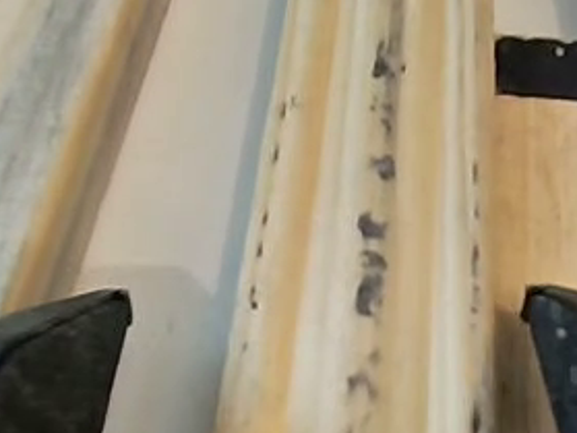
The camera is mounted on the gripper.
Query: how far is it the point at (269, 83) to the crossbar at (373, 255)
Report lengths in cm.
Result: 6cm
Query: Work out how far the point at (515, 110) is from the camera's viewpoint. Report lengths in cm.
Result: 12cm
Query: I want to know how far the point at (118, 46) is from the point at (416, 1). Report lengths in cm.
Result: 6cm
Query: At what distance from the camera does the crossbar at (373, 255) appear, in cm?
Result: 9cm
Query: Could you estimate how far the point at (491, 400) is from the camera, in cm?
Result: 8cm
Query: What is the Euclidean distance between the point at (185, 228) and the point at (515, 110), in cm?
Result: 7cm
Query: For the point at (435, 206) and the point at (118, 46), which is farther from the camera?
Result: the point at (118, 46)
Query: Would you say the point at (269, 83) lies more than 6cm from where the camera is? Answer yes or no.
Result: yes
